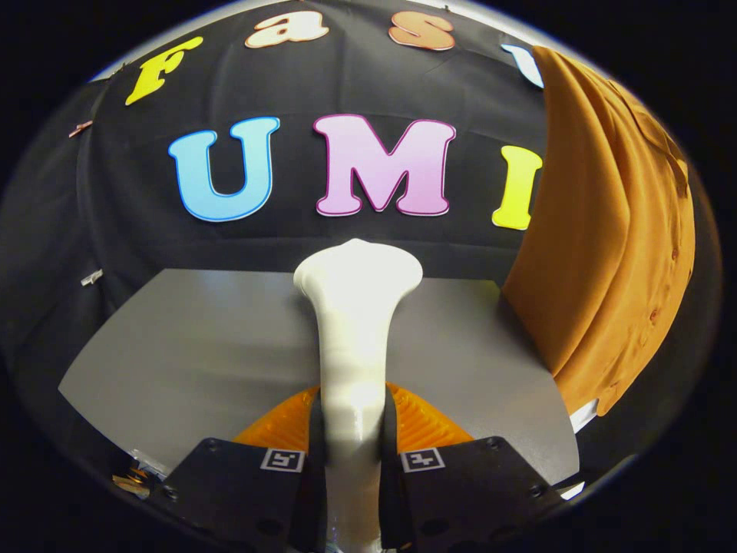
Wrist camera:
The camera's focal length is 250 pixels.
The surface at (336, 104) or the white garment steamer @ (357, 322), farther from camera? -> surface at (336, 104)
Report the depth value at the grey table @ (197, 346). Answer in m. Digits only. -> 0.200
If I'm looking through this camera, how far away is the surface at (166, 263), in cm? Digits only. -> 62.8
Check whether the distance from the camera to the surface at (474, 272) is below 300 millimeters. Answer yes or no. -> No.
